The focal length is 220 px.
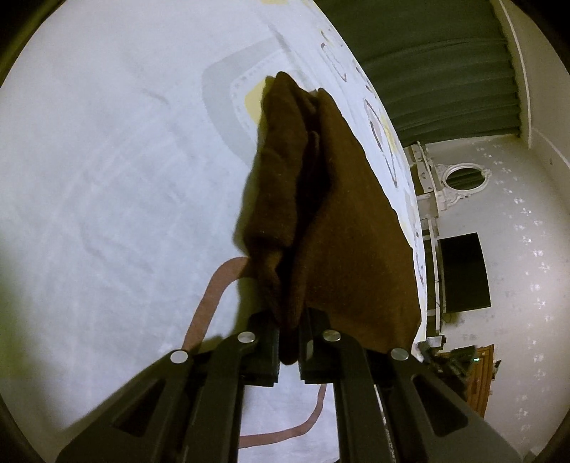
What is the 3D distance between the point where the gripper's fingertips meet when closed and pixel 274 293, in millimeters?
38

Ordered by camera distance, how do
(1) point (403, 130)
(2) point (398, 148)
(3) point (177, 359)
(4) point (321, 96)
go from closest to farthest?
(3) point (177, 359)
(4) point (321, 96)
(2) point (398, 148)
(1) point (403, 130)

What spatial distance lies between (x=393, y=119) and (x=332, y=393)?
319.4cm

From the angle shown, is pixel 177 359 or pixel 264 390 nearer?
pixel 177 359

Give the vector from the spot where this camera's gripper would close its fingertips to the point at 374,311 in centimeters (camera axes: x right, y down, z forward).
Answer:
(7.5, 2.8, 4.1)

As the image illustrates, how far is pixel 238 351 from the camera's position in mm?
65

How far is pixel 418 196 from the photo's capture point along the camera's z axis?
85.77 inches

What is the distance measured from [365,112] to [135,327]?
1.868 ft

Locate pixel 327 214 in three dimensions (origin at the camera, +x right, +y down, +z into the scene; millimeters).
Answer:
(23, -14, 122)

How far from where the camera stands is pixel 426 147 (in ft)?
8.293

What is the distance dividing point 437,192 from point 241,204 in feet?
9.551

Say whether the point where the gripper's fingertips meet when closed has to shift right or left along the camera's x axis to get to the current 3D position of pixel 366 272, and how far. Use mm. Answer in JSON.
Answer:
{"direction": "right", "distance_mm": 60}

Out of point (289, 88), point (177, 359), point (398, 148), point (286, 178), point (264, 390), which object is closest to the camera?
point (177, 359)

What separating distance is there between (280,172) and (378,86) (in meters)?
2.932

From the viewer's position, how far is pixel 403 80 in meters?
1.883

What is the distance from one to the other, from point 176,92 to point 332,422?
23.3 centimetres

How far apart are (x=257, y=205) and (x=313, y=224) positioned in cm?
3.3

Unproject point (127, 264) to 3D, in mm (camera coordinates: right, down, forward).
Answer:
(-51, 8, 56)

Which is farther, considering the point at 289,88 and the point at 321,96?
the point at 321,96

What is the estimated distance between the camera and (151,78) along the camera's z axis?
64mm

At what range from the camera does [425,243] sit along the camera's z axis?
6.500ft

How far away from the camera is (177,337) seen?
6.4 centimetres

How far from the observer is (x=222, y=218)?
90 mm

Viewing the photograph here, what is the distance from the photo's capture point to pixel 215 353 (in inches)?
2.48

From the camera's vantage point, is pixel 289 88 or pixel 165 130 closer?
pixel 165 130

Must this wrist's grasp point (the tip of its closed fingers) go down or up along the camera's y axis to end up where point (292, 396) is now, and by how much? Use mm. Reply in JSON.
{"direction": "down", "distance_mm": 53}

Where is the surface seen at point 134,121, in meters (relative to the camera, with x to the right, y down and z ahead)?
(-0.059, -0.045, 0.060)
